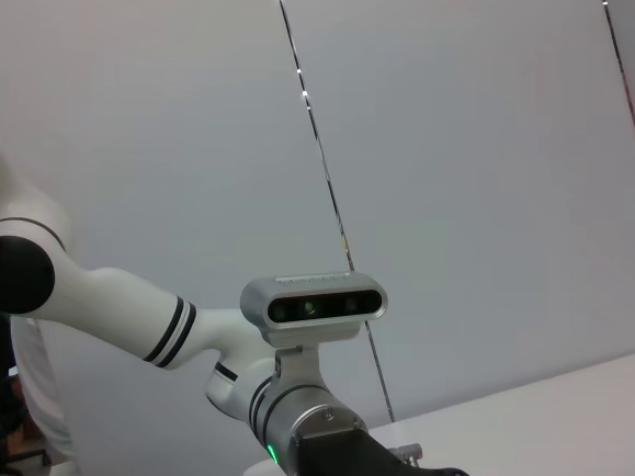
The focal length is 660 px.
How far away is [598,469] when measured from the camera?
0.582m

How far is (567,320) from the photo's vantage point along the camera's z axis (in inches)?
34.51

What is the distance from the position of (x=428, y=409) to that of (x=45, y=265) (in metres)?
0.565

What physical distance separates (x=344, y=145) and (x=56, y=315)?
0.472 metres

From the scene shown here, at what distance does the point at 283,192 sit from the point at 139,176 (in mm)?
182

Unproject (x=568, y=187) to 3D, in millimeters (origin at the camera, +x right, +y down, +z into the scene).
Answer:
(326, -66, 872)

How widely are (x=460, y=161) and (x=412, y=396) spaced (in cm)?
31.3

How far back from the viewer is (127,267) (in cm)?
83.9

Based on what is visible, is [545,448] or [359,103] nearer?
[545,448]

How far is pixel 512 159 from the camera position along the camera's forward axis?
86.8cm

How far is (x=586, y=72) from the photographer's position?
86.9cm

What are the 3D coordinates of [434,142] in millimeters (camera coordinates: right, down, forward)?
(152, -124, 863)

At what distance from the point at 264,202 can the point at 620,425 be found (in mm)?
471

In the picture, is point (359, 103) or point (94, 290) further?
point (359, 103)

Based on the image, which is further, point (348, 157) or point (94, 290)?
point (348, 157)

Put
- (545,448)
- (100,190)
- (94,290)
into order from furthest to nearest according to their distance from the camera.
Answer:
1. (100,190)
2. (545,448)
3. (94,290)

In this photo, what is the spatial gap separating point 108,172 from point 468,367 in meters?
0.526

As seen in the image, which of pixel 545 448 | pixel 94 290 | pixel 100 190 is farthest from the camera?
pixel 100 190

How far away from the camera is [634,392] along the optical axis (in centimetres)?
73.8

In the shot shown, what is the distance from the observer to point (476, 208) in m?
0.868

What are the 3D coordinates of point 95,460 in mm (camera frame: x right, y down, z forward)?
(-277, 278, 836)

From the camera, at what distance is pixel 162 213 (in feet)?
2.755

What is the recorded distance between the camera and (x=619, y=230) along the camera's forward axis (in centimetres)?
87.6
